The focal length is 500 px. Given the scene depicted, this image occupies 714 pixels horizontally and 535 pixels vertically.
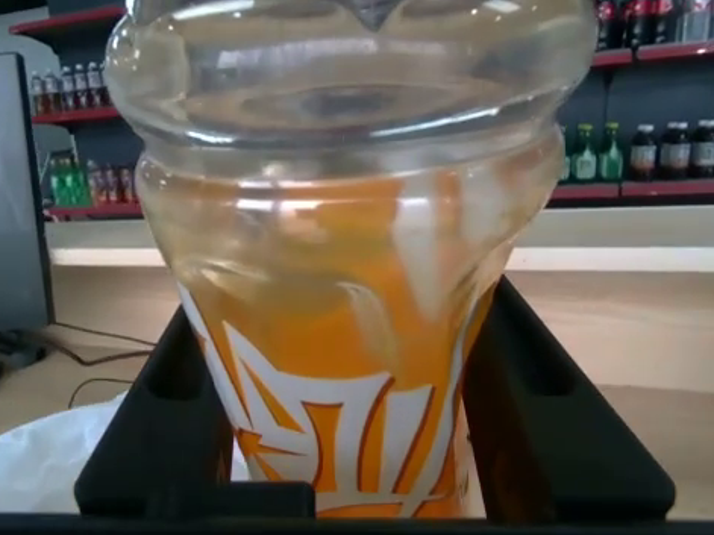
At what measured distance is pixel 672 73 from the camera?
71.31 inches

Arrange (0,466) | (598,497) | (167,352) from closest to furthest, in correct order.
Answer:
(598,497)
(167,352)
(0,466)

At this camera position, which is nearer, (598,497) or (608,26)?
(598,497)

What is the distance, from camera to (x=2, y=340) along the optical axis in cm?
64.7

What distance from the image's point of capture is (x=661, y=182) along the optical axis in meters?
1.72

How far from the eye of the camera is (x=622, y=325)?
518mm

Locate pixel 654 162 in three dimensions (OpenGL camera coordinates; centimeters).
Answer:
(98.2, 34.9, -173.5)

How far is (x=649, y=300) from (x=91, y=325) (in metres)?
0.67

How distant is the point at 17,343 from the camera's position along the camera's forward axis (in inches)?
25.31

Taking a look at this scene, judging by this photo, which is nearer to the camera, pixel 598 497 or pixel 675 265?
pixel 598 497

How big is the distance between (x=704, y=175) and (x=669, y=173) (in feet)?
0.31

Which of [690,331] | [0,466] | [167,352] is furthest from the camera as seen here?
[690,331]

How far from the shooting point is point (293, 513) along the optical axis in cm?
6.0

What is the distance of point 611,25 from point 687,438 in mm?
1733

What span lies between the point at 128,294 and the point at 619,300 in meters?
0.57

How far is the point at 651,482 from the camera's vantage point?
2.64 inches

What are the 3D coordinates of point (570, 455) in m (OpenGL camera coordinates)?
(0.029, -0.026, -0.070)

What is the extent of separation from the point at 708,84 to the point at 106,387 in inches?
82.24

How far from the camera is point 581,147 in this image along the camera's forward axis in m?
1.81

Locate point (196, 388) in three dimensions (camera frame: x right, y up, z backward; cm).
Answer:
(-2.8, -2.1, -8.3)

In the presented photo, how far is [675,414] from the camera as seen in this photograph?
19.16 inches

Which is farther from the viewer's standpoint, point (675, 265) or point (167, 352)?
point (675, 265)

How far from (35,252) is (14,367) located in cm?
23.0
